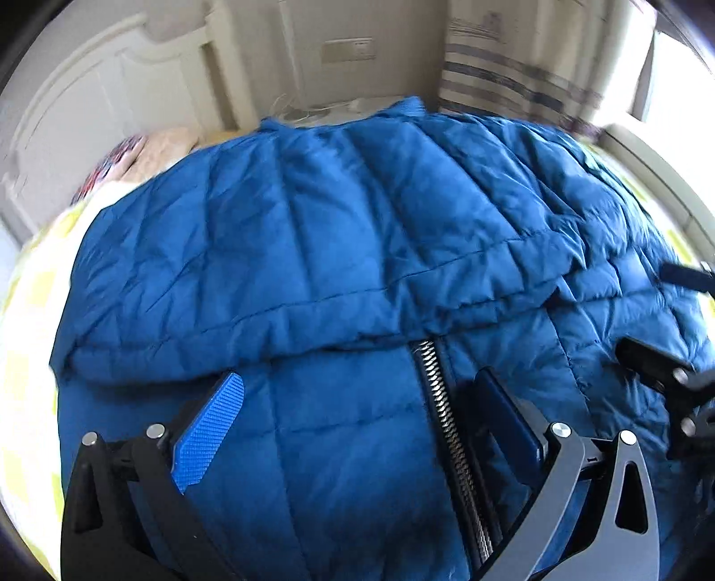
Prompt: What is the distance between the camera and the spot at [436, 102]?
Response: The camera is separated from the spot at [436, 102] by 62.6 cm.

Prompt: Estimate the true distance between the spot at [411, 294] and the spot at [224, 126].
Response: The direct distance between the spot at [411, 294] and the spot at [224, 126] works out to 106.8 cm.

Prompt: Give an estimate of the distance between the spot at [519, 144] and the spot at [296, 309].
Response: The 3D distance between the spot at [519, 144] and the spot at [296, 309] comes to 19.0 cm.

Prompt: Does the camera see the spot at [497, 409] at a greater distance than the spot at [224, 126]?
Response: no

